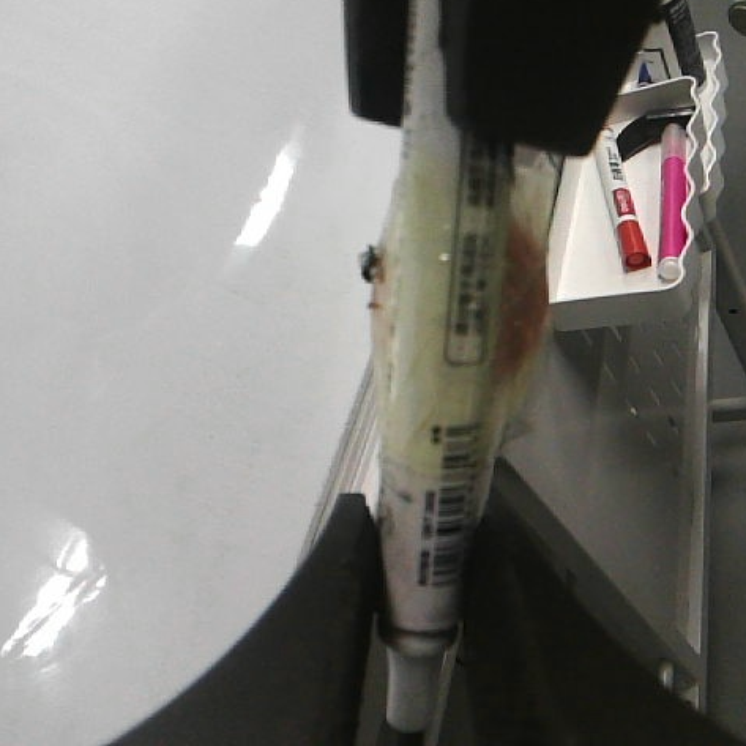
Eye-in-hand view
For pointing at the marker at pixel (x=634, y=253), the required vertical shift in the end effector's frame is down.
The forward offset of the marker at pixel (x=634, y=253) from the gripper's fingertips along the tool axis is 34.8 centimetres.
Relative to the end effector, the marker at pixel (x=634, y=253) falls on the right.
